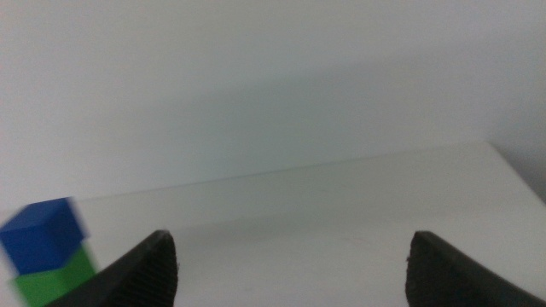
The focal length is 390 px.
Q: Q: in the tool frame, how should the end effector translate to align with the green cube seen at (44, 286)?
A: 227 millimeters left / 178 millimeters down
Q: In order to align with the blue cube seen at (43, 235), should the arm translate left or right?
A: Left
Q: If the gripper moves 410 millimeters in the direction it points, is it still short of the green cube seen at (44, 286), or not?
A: No
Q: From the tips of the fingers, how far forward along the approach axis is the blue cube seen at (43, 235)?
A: About 208 millimeters
